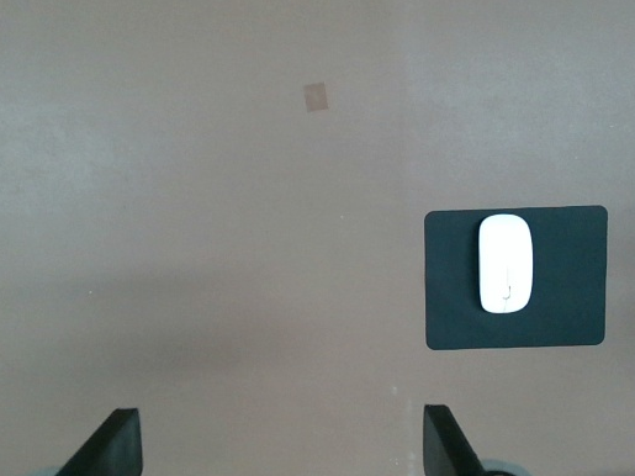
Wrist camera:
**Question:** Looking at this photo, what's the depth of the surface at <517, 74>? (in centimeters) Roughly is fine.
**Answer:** 53 cm

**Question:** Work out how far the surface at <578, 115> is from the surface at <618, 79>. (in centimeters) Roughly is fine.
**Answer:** 6 cm

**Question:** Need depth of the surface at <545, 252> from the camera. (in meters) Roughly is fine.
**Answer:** 0.55 m

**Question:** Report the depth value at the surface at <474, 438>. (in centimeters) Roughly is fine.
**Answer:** 57 cm

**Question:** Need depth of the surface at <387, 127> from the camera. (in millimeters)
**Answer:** 535 mm

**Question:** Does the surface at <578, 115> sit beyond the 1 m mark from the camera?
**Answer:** no

